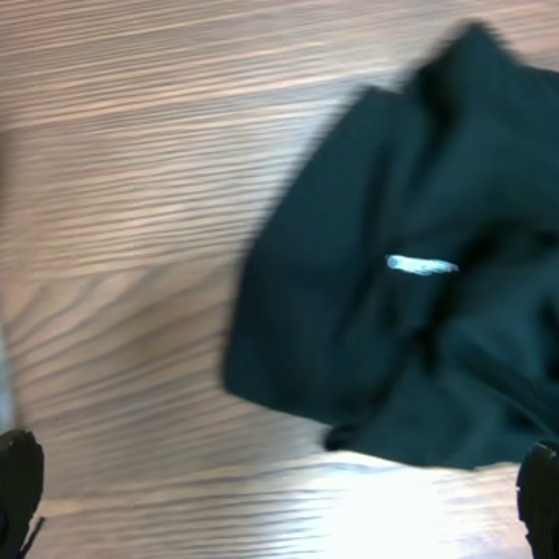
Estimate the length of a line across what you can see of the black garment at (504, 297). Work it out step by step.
Actual size ~ 22.4 cm
Opposite edges: (500, 460), (512, 59)
Size in the image = sqrt((512 - 500)**2 + (460 - 59)**2) = 401 px
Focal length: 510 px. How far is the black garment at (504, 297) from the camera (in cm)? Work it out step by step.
Distance from the camera = focal length * actual size / size in the image = 510 * 22.4 / 401 = 28.5 cm
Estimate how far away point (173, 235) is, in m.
0.286
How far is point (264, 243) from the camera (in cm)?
28.5
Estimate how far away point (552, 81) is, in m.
0.284
